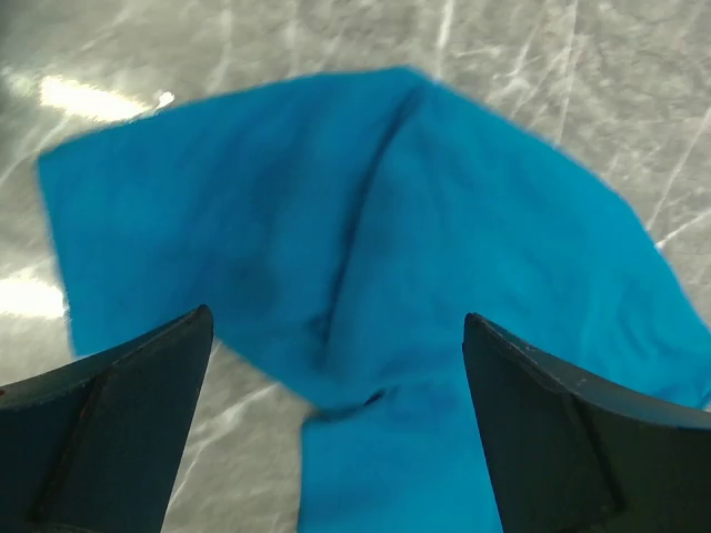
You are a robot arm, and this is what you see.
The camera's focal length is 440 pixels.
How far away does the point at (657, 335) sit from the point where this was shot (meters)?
The depth of the point at (657, 335) is 0.380 meters.
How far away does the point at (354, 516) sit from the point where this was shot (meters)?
The depth of the point at (354, 516) is 0.318 meters.
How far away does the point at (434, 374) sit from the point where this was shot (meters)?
The depth of the point at (434, 374) is 0.292 meters.
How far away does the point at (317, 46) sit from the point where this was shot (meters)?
The depth of the point at (317, 46) is 0.228 meters.
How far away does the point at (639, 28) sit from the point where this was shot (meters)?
The depth of the point at (639, 28) is 0.311 meters.
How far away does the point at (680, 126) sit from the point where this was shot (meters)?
The depth of the point at (680, 126) is 0.356 meters.
